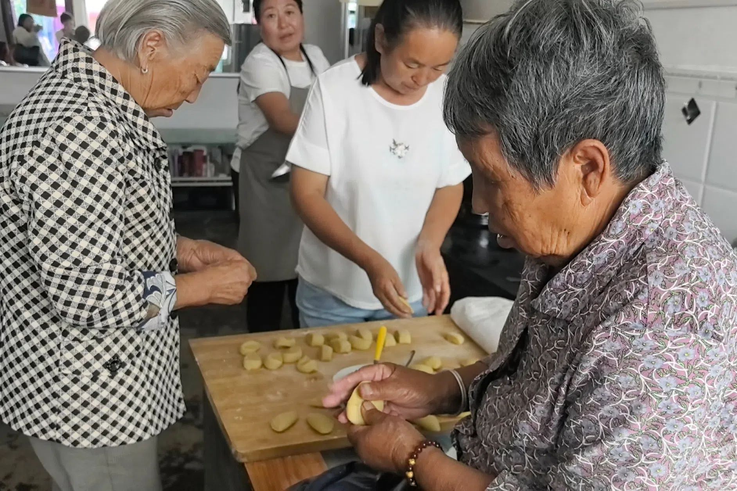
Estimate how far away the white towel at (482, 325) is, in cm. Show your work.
Edge pixels: (450, 311), (509, 311)
True size ~ 13.0 cm
Apparent size = 509 - 450 = 59 px
Focal length ~ 670 px
Distance from the camera = focal length * true size / apparent size = 670 * 13.0 / 59 = 147.6 cm
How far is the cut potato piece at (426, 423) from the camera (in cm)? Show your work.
Edge pixels: (415, 422), (440, 425)
True size ~ 4.4 cm
Apparent size = sqrt((440 - 415)**2 + (425 - 422)**2) = 25 px
Distance from the camera = focal length * true size / apparent size = 670 * 4.4 / 25 = 117.9 cm
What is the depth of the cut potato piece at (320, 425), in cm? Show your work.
Edge pixels: (306, 421), (334, 421)
True size ~ 4.6 cm
Apparent size = 334 - 306 = 28 px
Distance from the camera = focal length * true size / apparent size = 670 * 4.6 / 28 = 110.1 cm
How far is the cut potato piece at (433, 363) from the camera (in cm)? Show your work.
Edge pixels: (421, 363), (442, 363)
True size ~ 4.0 cm
Apparent size = 442 - 421 = 21 px
Distance from the camera = focal length * true size / apparent size = 670 * 4.0 / 21 = 127.6 cm
